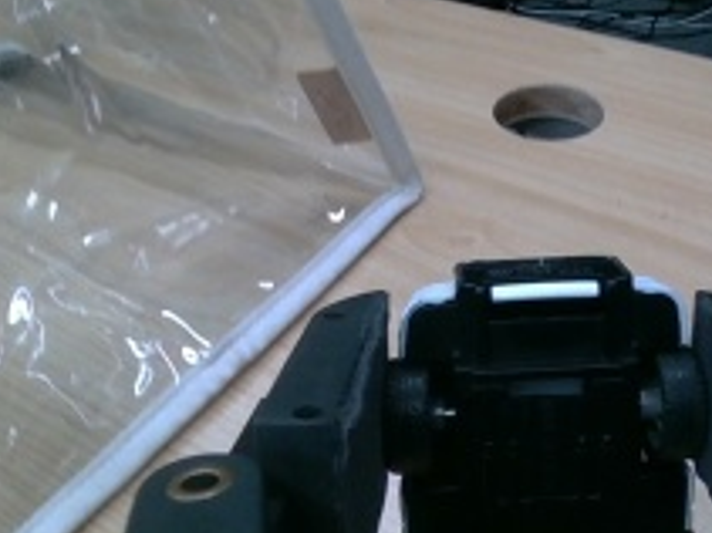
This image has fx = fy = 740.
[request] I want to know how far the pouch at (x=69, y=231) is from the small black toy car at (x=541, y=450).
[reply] 0.246 meters
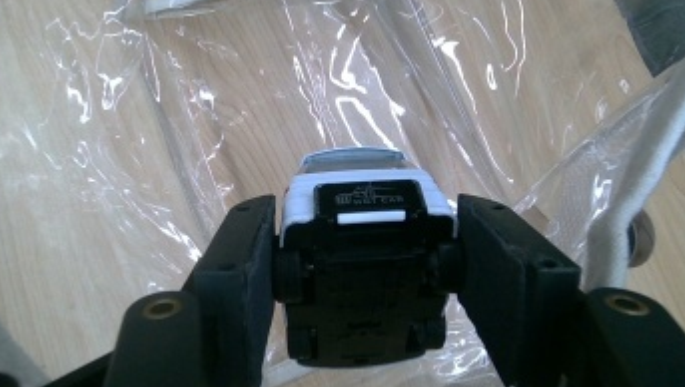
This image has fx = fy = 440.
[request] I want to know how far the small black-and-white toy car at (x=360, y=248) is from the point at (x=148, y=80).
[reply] 0.225 meters
